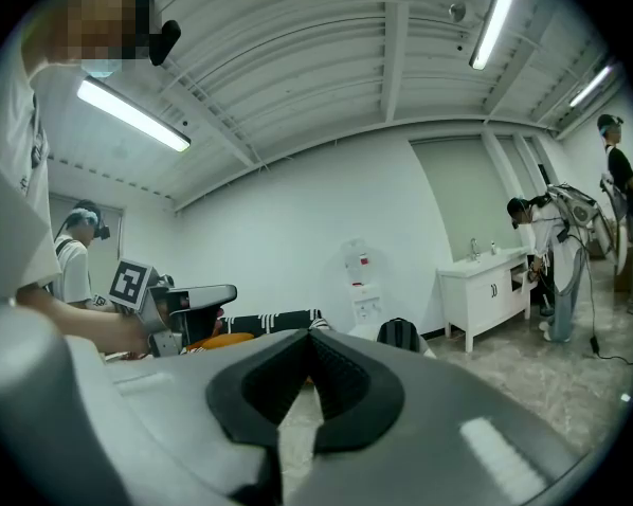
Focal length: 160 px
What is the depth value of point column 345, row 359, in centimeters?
7
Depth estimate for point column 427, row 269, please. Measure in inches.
63
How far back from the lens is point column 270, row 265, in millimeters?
1978
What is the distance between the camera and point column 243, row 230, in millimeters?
2111
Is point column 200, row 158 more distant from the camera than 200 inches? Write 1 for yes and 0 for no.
0
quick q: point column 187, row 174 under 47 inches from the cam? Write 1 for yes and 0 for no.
0
